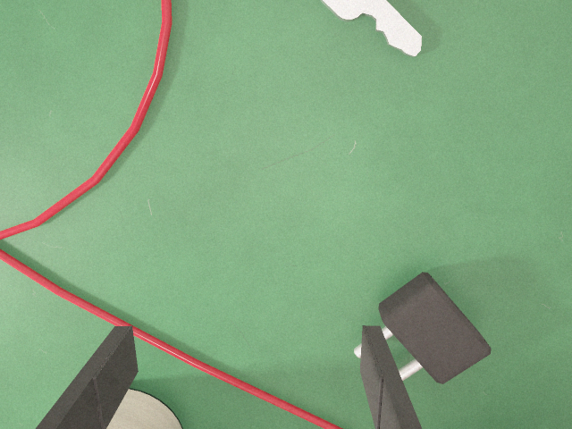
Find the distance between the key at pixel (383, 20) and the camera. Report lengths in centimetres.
Depth: 13.2 cm.
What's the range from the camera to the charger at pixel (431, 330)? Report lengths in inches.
Approximately 5.7 in.
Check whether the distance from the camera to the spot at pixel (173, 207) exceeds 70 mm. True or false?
True
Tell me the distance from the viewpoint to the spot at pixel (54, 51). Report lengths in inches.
Roughly 5.7 in.
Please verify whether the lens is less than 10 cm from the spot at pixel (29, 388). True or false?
False
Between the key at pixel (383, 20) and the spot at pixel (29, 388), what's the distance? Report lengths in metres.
Straight line: 0.223 m.
